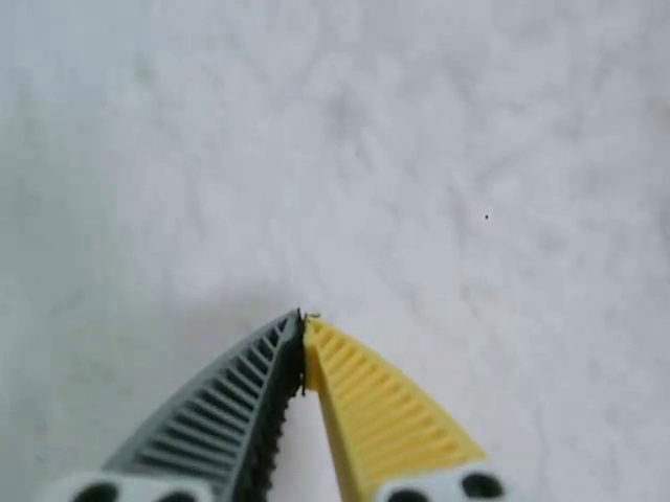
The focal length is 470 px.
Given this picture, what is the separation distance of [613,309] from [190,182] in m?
0.128

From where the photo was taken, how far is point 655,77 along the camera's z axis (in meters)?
0.139

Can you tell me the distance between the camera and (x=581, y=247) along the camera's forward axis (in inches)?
5.34

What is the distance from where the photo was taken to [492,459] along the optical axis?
13.1 centimetres

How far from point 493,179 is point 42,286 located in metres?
0.137

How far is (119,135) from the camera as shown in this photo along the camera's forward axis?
0.146m

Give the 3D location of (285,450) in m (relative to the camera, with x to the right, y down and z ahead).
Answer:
(-0.011, 0.057, 0.133)

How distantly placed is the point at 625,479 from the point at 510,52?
0.125m

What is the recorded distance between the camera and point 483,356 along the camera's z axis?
0.134 metres

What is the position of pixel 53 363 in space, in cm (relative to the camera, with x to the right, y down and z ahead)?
(-8.0, 3.5, 14.0)

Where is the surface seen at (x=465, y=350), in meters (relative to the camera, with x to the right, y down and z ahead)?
(0.039, 0.030, 0.134)

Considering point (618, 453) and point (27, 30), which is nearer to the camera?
point (618, 453)

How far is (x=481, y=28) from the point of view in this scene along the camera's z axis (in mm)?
143

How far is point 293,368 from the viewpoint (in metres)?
0.116

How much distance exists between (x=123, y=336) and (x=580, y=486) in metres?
0.135

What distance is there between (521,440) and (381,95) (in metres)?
0.106

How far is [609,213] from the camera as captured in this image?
0.136 metres

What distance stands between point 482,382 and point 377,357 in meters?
0.042

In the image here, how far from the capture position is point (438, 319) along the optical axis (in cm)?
13.6
